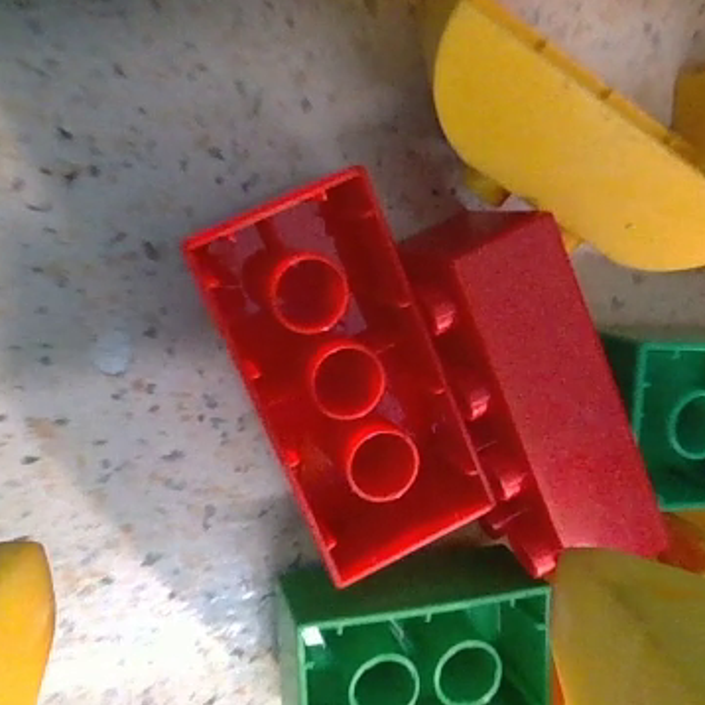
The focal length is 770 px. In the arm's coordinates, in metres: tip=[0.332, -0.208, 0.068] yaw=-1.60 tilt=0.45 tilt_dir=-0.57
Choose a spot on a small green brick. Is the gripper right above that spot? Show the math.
Small green brick: pixel (418, 674)
Where the gripper would land: (232, 458)
Offset right in the picture ~ 0.031 m
Offset up in the picture ~ -0.037 m
Picture right, in the arm's axes = (cos(yaw), sin(yaw)) = (cos(-1.60), sin(-1.60)) = (-0.029, -1.000)
Picture up, in the arm's axes = (-sin(yaw), cos(yaw)) = (1.000, -0.029)
Move = offset right * picture right + offset up * picture up = 0.031 * (-0.029, -1.000) + (-0.037) * (1.000, -0.029) = (-0.038, -0.030) m
Goal = tip + move = (0.332, -0.208) + (-0.038, -0.030) = (0.294, -0.238) m
Distance to move = sqrt((-0.038)**2 + (-0.030)**2) = 0.048 m
Lined up (within 0.02 m)? 0.048 >= 0.02, so no
